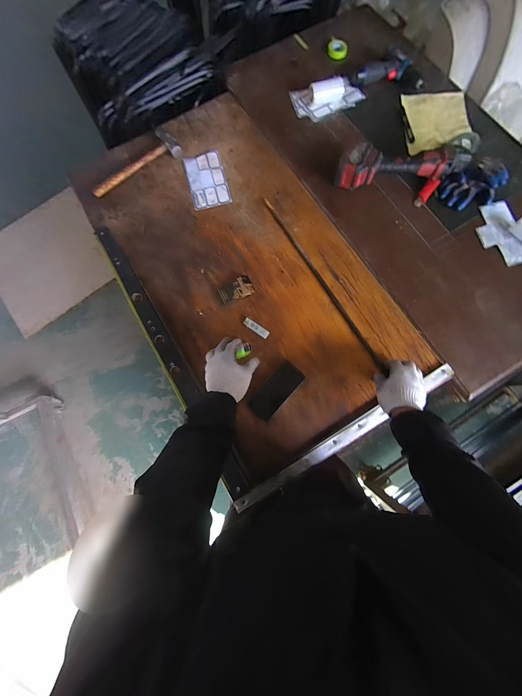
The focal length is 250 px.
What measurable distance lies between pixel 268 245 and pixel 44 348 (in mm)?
1464

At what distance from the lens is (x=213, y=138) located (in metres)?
0.847

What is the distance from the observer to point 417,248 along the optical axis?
736 millimetres

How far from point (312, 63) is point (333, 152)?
0.477m

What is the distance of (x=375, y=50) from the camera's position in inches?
35.77

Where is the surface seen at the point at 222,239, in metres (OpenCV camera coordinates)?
(-0.119, -0.332, 0.765)

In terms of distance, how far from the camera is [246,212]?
78.4 centimetres

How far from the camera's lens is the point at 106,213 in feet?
2.615

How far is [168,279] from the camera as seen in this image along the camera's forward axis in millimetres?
734

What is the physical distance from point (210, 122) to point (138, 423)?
1401 millimetres

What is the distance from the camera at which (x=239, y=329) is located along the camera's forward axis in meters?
0.697

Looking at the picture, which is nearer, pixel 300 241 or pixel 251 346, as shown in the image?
pixel 251 346

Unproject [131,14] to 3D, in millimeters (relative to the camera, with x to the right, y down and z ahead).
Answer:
(-486, -1255, 936)

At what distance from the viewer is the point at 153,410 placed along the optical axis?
54.53 inches

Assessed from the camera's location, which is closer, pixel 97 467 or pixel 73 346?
pixel 97 467

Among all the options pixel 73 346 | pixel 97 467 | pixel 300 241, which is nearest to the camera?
pixel 300 241

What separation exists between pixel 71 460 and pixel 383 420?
1580 millimetres

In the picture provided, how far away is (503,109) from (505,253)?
74.8cm

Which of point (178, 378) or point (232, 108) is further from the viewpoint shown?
point (232, 108)

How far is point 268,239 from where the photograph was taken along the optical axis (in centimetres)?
76.5

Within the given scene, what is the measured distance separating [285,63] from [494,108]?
82.6cm

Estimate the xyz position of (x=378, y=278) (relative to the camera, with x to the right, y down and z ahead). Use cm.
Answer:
(33.8, -20.1, 71.9)

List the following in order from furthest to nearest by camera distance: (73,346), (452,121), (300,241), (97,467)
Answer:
(73,346), (97,467), (452,121), (300,241)
